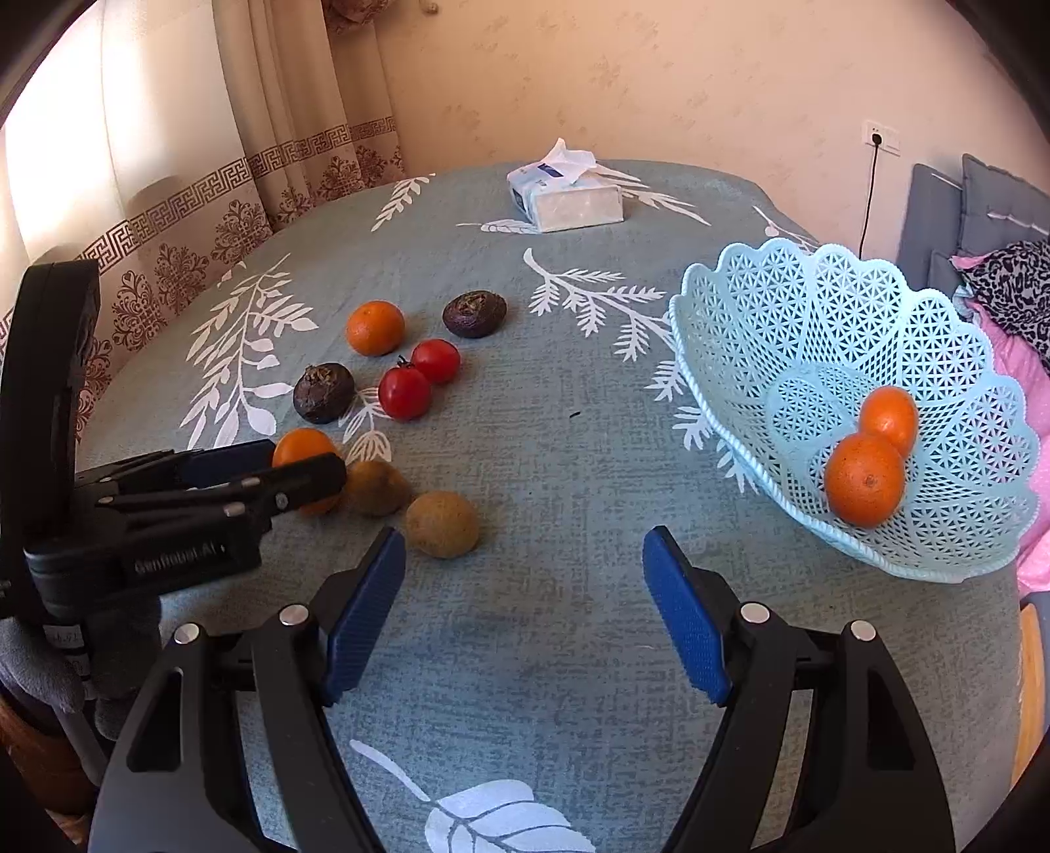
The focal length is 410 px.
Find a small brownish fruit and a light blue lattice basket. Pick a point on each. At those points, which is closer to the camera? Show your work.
Small brownish fruit: pixel (443, 525), depth ≈ 14.6 cm
Light blue lattice basket: pixel (785, 338), depth ≈ 20.3 cm
Compare the depths: 14.6 < 20.3
Closer: small brownish fruit
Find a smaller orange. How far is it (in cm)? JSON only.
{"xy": [377, 324], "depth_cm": 24.5}
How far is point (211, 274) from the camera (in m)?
0.526
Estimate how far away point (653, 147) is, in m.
0.897
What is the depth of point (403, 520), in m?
0.170
